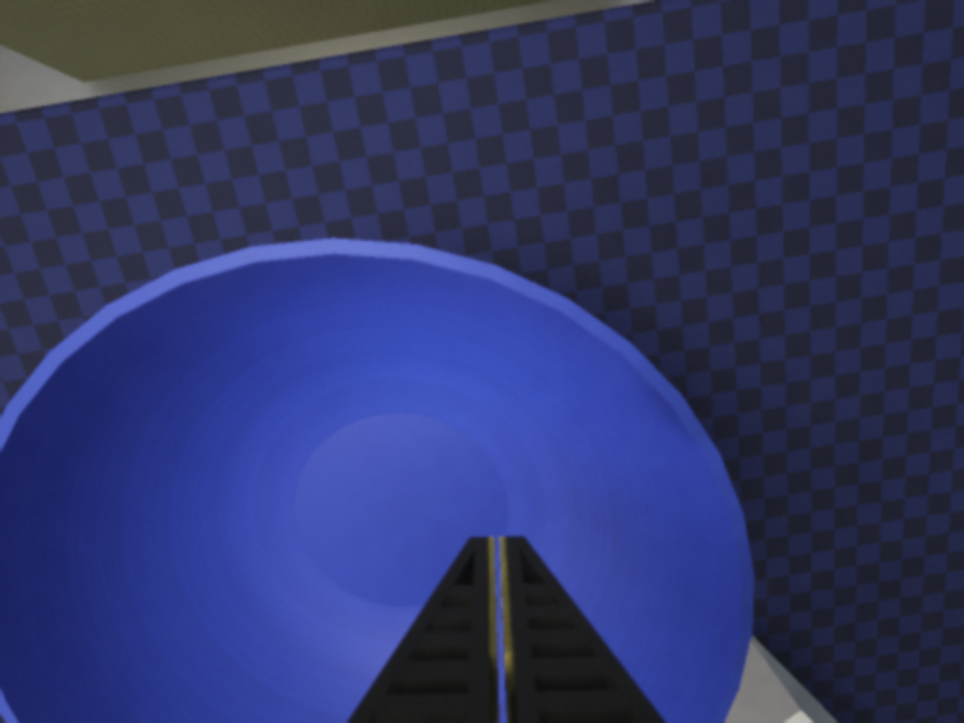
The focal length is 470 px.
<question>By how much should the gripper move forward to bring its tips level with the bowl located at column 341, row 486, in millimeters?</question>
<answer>Approximately 73 mm.</answer>
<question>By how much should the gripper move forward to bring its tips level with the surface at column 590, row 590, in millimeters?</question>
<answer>Approximately 59 mm.</answer>
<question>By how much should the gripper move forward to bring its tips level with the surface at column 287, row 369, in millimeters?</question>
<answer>Approximately 60 mm.</answer>
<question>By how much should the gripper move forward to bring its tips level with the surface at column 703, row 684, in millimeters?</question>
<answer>Approximately 24 mm.</answer>
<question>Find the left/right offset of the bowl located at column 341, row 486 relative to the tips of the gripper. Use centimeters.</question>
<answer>About 5.5 cm to the left.</answer>
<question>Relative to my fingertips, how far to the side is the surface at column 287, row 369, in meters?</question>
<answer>Roughly 0.066 m to the left for the surface at column 287, row 369.</answer>
